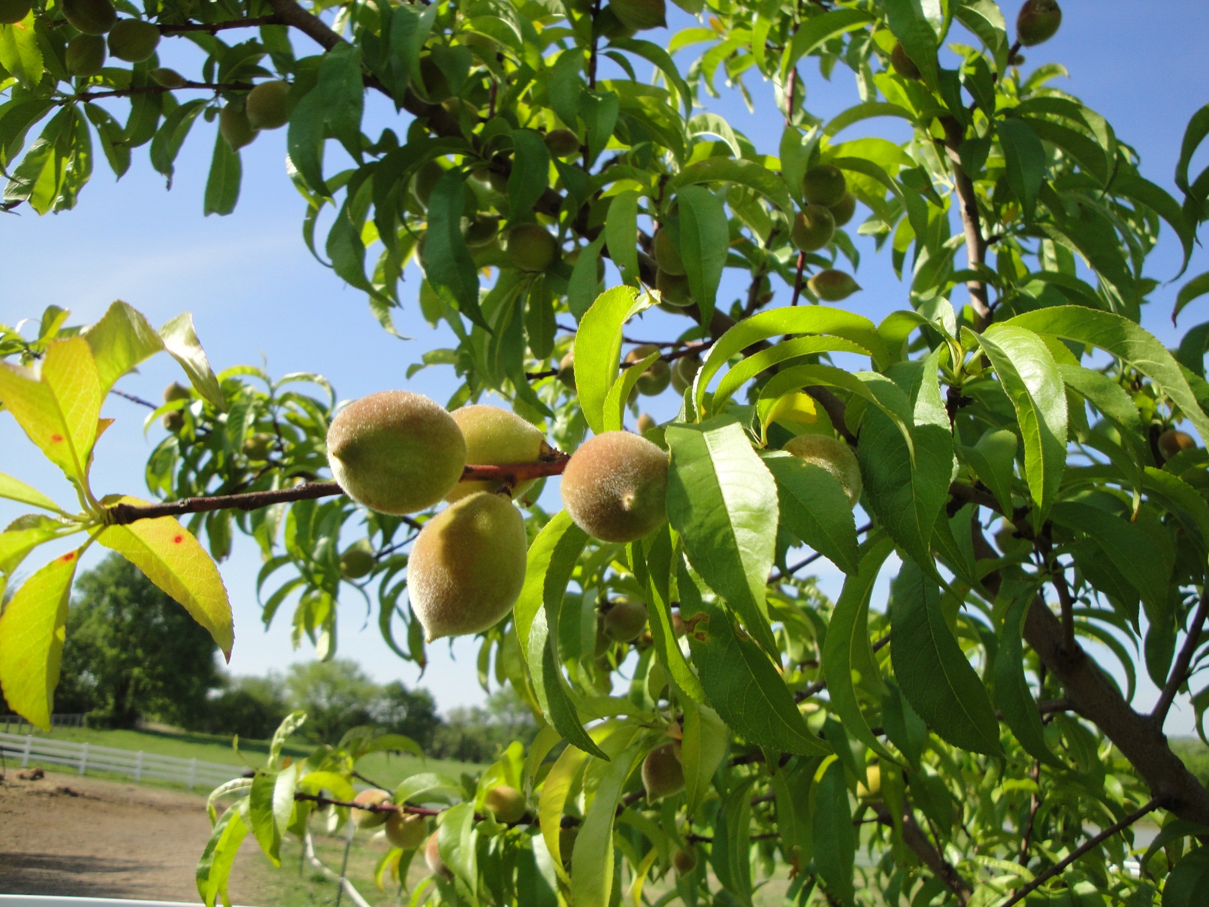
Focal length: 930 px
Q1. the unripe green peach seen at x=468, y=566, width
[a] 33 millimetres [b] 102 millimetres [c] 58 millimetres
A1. a

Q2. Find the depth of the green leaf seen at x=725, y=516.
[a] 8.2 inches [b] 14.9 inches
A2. a

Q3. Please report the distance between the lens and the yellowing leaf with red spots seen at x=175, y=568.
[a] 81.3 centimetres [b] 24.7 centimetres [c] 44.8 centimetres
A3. b

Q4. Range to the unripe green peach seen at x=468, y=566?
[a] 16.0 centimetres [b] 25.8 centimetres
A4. b

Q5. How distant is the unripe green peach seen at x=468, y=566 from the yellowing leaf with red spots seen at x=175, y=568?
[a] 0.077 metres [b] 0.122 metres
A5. a

